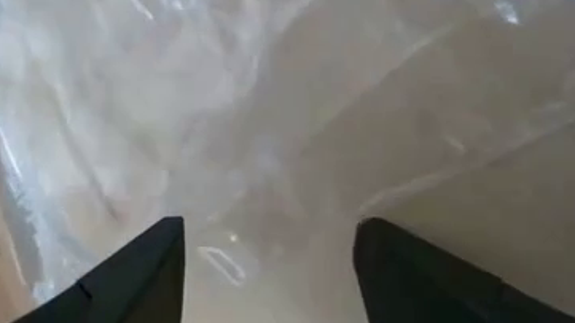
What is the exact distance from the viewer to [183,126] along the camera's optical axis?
136 mm

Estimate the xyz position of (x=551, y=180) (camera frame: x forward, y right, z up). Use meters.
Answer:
(0.091, 0.044, -0.003)

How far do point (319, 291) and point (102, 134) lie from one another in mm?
84

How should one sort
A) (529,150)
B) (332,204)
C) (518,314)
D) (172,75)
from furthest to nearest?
(172,75) → (332,204) → (529,150) → (518,314)

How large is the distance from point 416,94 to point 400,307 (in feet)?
0.130

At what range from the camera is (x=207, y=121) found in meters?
0.131

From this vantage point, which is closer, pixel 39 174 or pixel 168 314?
pixel 168 314

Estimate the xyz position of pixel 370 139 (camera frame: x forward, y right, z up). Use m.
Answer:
(0.108, 0.017, 0.005)

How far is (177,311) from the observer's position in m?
0.091

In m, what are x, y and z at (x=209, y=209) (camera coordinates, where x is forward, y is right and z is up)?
(0.136, -0.021, -0.013)

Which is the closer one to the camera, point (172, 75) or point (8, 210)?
point (172, 75)

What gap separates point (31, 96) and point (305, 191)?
0.117 m

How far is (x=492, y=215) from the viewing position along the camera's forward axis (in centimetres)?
9.7

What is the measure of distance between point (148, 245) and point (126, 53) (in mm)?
81

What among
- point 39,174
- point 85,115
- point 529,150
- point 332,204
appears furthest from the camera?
point 39,174

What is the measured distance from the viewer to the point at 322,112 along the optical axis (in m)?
0.113

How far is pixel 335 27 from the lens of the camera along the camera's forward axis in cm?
10.8

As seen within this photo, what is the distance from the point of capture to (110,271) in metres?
0.073

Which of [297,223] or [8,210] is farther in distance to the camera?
[8,210]

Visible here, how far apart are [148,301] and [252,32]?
72 mm

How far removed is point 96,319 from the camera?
59 mm

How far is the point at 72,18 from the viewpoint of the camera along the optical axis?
0.513 ft
